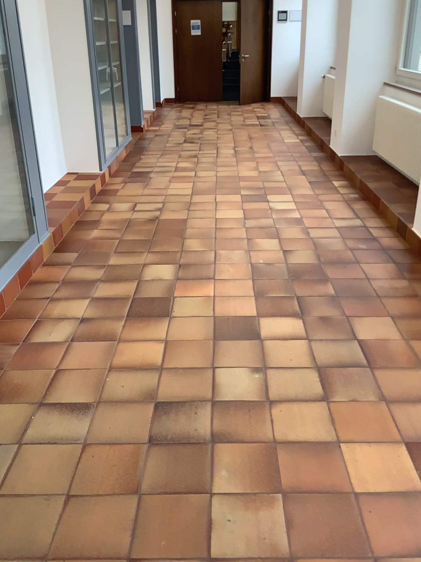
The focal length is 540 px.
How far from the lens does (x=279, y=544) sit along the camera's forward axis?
1.72 metres

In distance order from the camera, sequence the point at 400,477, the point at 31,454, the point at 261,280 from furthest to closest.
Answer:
the point at 261,280, the point at 31,454, the point at 400,477

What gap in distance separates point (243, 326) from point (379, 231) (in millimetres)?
1884

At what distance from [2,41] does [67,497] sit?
9.12 ft

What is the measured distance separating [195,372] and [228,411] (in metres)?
0.32

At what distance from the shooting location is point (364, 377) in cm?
252

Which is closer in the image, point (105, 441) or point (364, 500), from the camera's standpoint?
point (364, 500)

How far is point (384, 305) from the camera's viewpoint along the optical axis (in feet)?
10.4

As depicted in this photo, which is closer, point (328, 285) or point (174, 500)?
point (174, 500)

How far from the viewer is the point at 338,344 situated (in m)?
2.78

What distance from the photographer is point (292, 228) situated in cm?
436

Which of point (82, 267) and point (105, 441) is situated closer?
point (105, 441)

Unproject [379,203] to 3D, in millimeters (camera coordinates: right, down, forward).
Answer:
(1549, -712, 4928)

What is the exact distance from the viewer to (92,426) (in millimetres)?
2233

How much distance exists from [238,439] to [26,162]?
2467 mm

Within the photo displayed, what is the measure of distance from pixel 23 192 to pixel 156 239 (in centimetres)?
102

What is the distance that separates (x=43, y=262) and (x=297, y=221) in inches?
81.0

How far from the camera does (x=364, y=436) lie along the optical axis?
84.9 inches

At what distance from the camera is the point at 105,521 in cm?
181

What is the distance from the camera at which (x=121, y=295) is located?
3.31 metres

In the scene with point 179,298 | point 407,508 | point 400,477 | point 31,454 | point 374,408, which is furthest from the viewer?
point 179,298

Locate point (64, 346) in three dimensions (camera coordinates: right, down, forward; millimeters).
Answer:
(-741, 333, 2788)

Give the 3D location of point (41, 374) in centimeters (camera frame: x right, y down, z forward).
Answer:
(-79, 44, 257)
